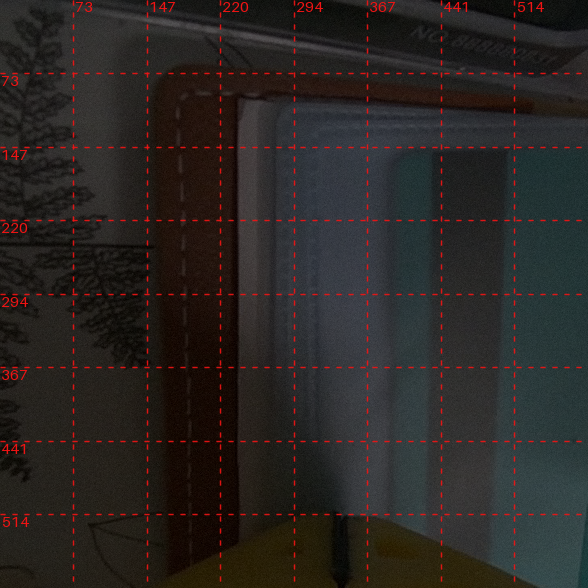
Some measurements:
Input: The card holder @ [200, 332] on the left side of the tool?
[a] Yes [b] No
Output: [a]
